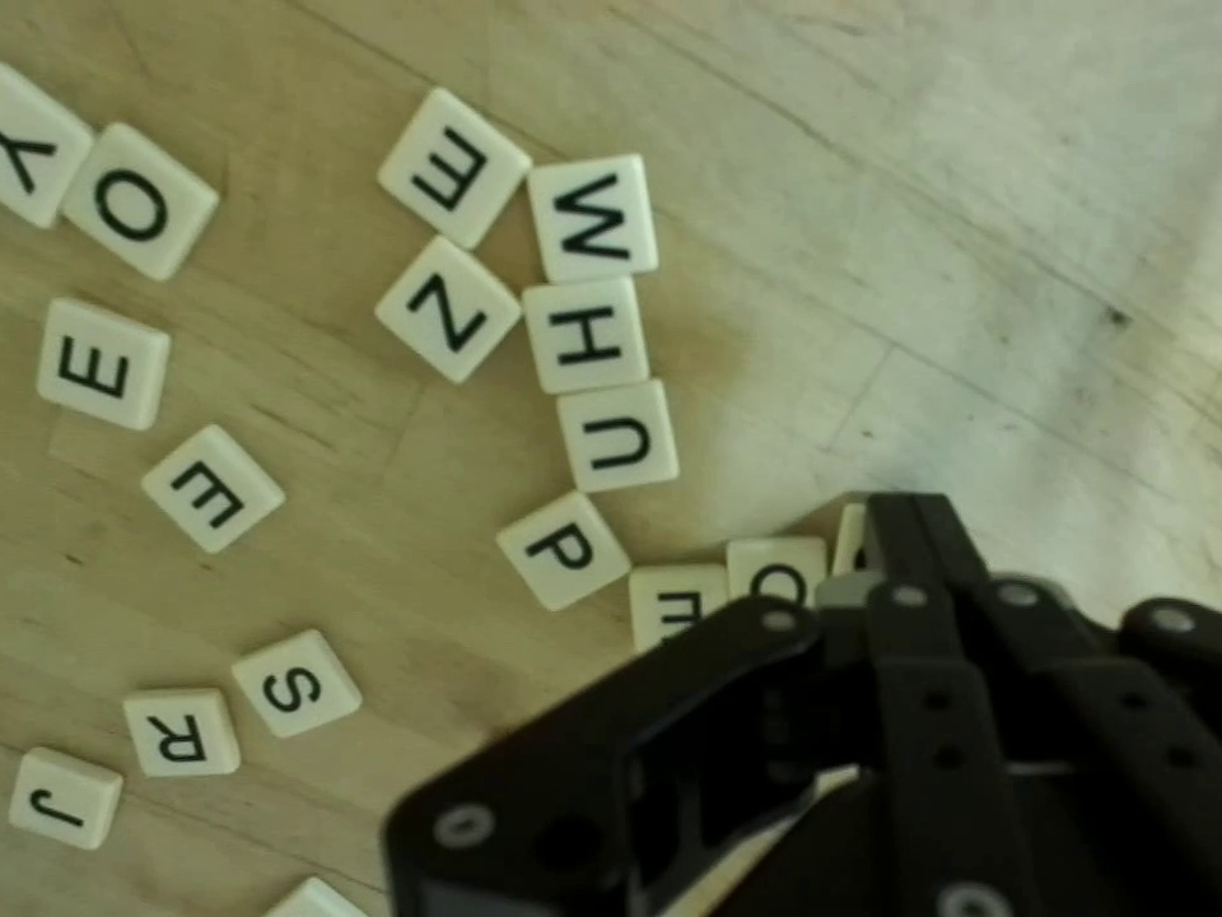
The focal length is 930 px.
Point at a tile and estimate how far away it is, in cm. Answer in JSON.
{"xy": [210, 485], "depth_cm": 16.9}
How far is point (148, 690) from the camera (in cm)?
18.9
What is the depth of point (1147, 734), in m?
0.092
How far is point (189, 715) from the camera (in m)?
0.186
